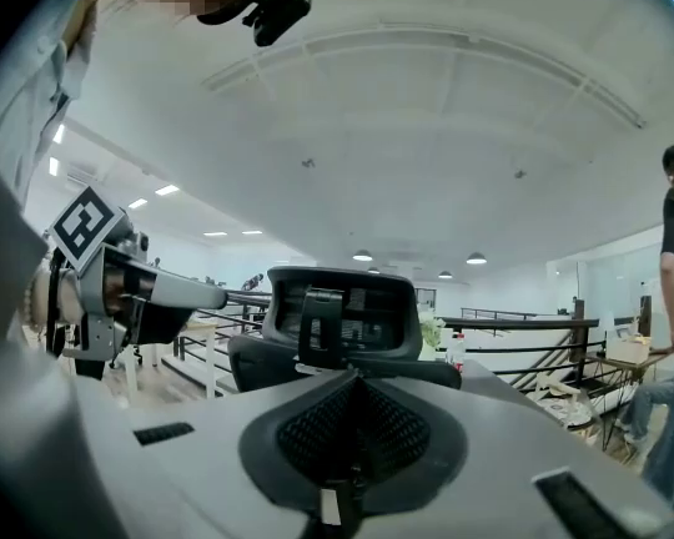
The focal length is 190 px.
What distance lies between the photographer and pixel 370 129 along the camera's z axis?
7.628 feet

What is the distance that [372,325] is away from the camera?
35.6 cm

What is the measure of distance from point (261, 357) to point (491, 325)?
1.446 metres

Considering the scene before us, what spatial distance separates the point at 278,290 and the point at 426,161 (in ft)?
10.833

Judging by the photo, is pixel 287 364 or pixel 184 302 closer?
pixel 184 302

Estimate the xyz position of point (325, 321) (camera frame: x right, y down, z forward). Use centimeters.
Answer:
(-1.8, 7.6, 27.0)

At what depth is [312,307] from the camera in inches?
10.77

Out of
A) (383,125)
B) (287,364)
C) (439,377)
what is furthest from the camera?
(383,125)

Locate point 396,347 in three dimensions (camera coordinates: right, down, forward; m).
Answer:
(0.113, 0.152, 0.336)

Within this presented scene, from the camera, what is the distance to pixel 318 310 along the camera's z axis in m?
0.272

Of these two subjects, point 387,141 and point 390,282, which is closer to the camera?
point 390,282

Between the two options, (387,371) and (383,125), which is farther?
(383,125)

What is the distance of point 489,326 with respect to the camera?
1050mm

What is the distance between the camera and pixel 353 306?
0.357 metres

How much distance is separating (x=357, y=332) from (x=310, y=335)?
11.9 cm

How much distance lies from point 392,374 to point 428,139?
314.0 centimetres

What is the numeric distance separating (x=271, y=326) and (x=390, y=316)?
0.253 meters

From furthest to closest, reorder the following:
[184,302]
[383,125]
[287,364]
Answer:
[383,125] > [287,364] > [184,302]

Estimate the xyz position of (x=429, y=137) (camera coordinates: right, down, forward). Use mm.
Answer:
(1303, -1952, 2234)

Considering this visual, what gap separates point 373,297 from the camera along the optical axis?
13.68 inches

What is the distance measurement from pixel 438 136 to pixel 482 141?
2.210 ft

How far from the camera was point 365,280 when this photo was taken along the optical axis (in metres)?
0.328

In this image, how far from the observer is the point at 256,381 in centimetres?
38.8
